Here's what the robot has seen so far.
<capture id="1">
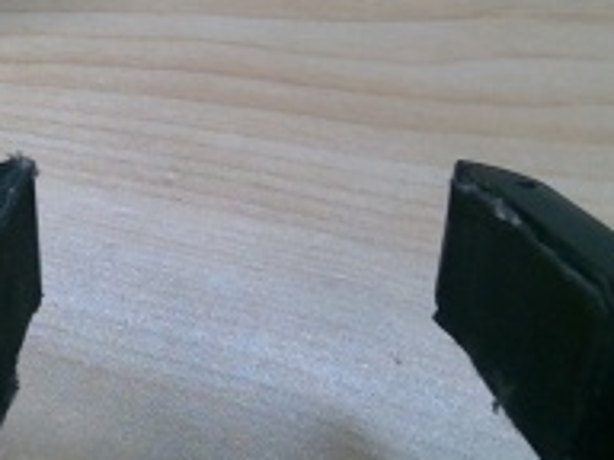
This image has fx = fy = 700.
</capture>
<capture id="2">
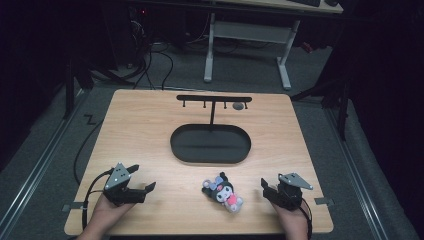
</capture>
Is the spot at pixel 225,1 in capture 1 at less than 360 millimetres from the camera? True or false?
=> True
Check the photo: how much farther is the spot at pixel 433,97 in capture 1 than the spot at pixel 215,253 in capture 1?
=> 33 millimetres
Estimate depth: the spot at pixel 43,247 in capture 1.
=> 135 millimetres
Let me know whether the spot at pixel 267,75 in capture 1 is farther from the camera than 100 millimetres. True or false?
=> True
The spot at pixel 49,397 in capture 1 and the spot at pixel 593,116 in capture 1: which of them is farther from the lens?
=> The spot at pixel 593,116 in capture 1
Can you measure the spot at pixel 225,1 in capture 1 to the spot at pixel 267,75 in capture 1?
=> 29 millimetres
